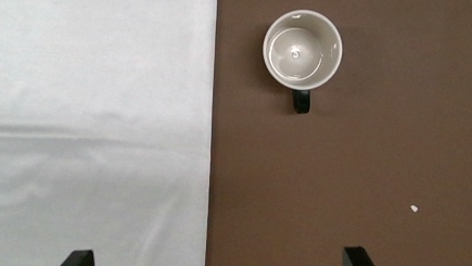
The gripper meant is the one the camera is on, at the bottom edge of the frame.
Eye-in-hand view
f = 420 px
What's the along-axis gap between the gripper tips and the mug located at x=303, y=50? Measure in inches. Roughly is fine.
Approximately 17 inches

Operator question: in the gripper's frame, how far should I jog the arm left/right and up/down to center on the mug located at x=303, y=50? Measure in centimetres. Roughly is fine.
Right by 9 centimetres and up by 8 centimetres

